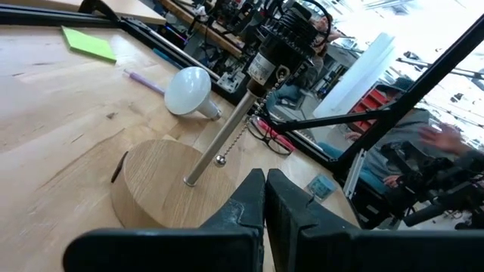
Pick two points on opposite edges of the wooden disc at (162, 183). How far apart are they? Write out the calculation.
Physical span ≈ 13.7 cm
Opposite edges: (113, 183), (233, 183)
Apparent span = 233 − 113 = 120 px
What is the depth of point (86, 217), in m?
0.203
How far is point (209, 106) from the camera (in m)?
0.455
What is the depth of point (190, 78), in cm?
44.2
